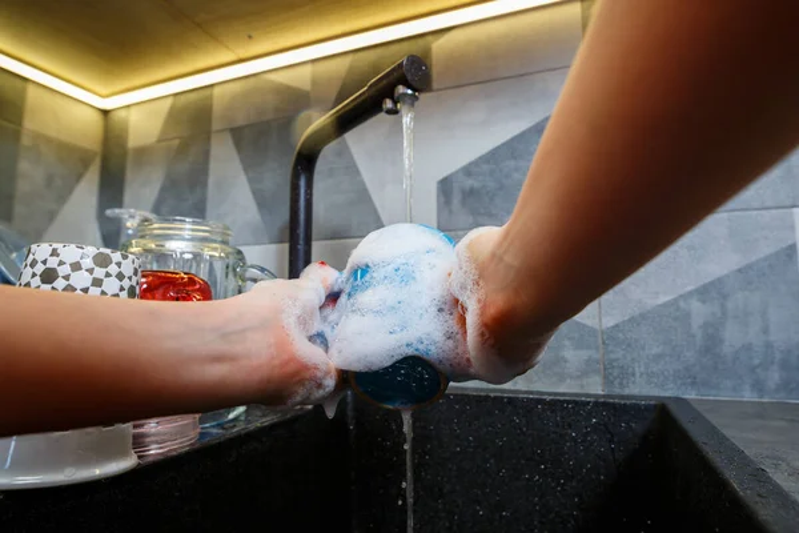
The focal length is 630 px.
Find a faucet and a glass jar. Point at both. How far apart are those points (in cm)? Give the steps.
Faucet: at (334, 129), depth ≈ 69.7 cm
Glass jar: at (197, 261), depth ≈ 72.9 cm
Gap in the image plane ≈ 21.8 cm
Depth gap = 72.9 − 69.7 = 3.2 cm
Total distance = √(gap in the image plane² + depth gap²) = √(21.8² + 3.2²) = 22.0 cm
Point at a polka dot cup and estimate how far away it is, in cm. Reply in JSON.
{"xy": [80, 271], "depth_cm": 47.7}
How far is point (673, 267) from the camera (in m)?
0.726
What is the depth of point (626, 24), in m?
0.279
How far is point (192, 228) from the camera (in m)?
0.724
